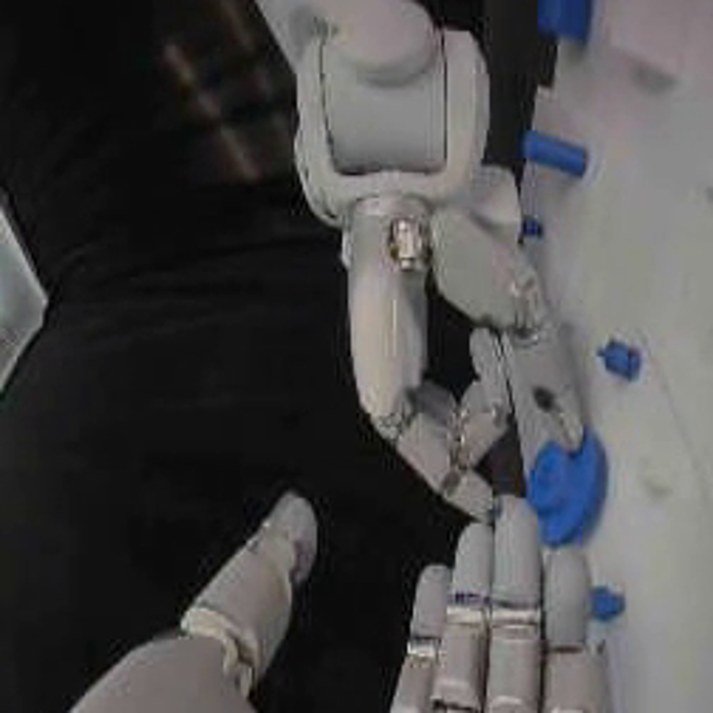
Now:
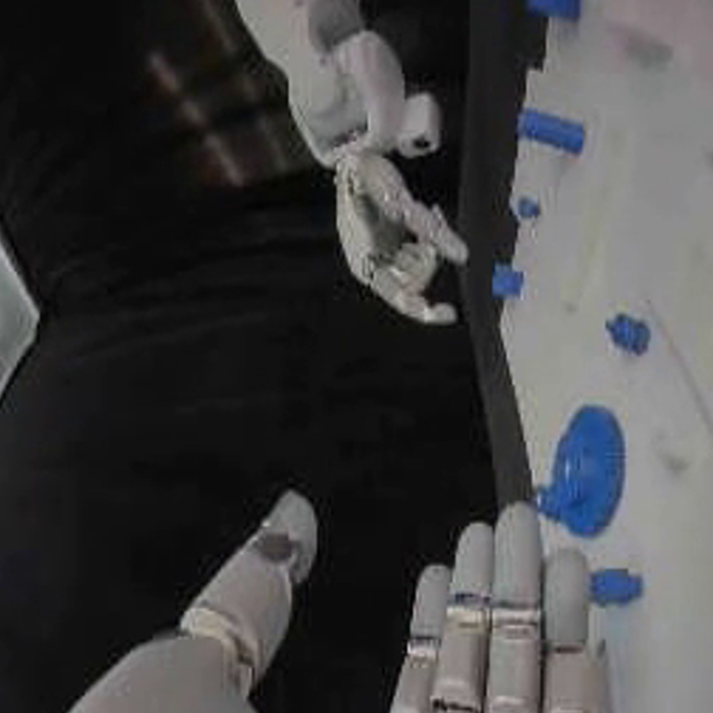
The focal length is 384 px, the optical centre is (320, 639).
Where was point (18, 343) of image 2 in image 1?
[25, 329]
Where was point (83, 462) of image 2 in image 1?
[85, 453]
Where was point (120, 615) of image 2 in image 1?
[118, 607]
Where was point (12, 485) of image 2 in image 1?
[14, 472]
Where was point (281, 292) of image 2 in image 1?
[287, 293]
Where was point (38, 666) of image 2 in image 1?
[35, 654]
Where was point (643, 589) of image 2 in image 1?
[625, 607]
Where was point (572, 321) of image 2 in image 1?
[568, 343]
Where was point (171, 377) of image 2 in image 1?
[175, 372]
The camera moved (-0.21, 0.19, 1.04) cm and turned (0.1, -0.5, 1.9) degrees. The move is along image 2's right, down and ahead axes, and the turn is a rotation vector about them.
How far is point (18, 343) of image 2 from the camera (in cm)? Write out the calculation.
Match in image 1: (25, 329)
Lens distortion: too large to triangulate
Depth by eye ~ 126.4 cm
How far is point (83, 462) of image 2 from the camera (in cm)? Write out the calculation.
Match in image 1: (85, 453)
Lens distortion: too large to triangulate
Depth by eye ~ 97.2 cm
